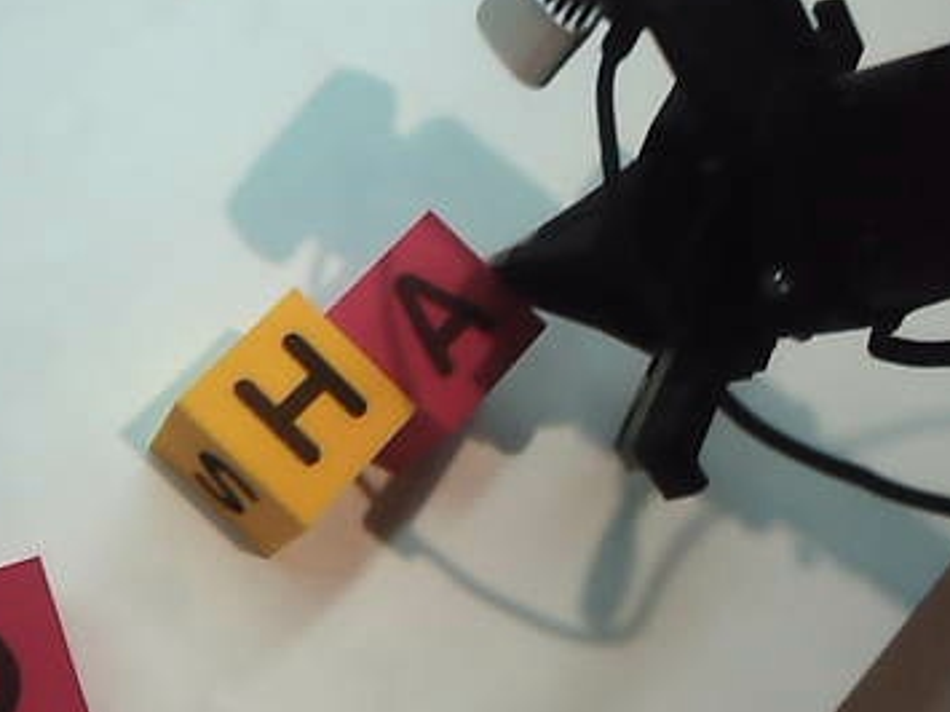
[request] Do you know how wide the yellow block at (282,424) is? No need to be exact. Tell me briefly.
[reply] The width of the yellow block at (282,424) is 5 cm.
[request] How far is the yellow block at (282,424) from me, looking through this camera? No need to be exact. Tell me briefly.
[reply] In camera coordinates, the yellow block at (282,424) has a depth of 33 cm.
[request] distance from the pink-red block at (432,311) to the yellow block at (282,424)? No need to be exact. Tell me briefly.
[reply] Going straight from the pink-red block at (432,311) to the yellow block at (282,424) covers 6 cm.
